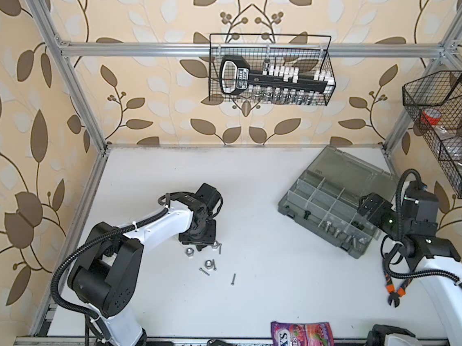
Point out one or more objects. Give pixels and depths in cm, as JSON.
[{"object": "grey plastic organizer box", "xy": [332, 189], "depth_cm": 106.5}, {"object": "orange black pliers", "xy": [395, 295], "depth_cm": 84.4}]
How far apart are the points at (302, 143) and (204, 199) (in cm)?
65.5
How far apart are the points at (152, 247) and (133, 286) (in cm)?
7.3
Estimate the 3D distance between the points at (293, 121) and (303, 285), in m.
0.609
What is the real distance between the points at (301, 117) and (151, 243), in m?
0.828
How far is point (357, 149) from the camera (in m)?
1.220
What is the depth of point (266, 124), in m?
1.184
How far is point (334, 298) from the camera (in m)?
0.847
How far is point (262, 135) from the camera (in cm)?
123.0
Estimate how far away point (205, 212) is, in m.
0.700
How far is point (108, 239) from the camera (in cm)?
51.6
